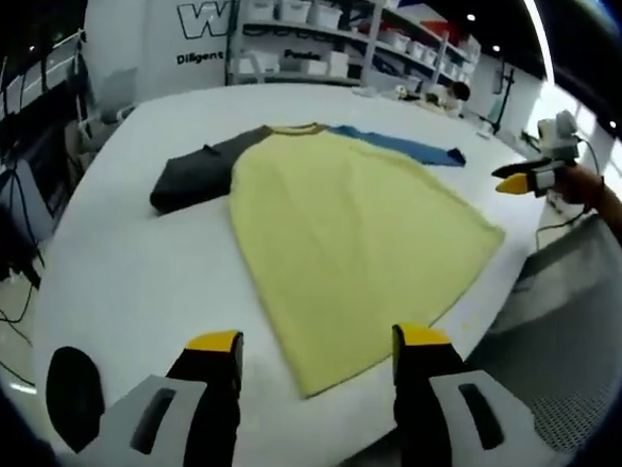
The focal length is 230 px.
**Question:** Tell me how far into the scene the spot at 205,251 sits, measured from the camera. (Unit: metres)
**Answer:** I'd say 0.196 metres.

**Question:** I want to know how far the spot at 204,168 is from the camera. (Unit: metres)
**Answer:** It's 0.278 metres away.

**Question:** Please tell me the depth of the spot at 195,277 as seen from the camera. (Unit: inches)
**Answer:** The depth is 6.9 inches.

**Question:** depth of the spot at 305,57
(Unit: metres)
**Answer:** 2.255 metres, roughly.

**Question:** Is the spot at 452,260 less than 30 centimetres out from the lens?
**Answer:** Yes

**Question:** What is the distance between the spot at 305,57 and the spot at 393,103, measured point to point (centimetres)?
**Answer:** I get 208.1 centimetres.

